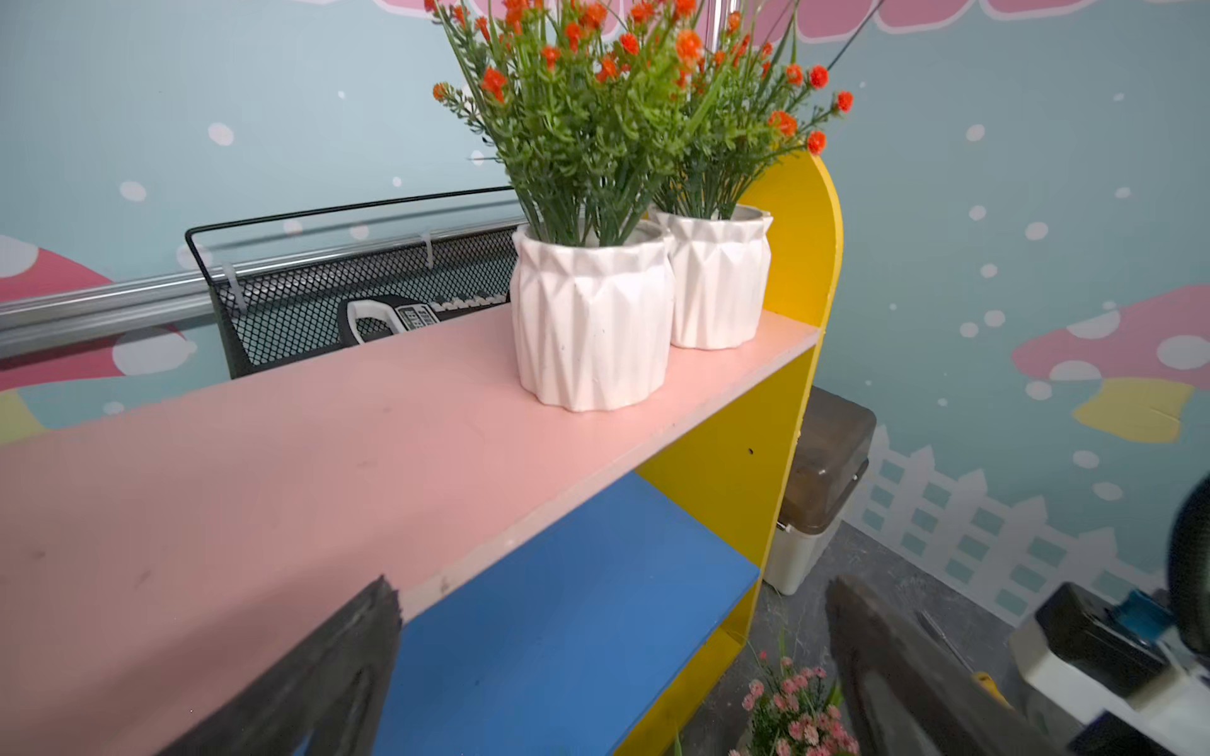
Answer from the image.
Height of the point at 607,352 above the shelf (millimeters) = 35
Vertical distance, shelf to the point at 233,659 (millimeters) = 0
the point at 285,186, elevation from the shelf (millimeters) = 74
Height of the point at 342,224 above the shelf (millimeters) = 39
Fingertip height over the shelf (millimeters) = 40
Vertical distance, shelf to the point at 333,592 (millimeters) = 0
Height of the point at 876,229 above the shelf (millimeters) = 15
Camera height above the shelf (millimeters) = 130
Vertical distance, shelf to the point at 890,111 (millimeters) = 143
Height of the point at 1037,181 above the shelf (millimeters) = 84
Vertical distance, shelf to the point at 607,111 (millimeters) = 132
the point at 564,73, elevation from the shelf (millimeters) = 143
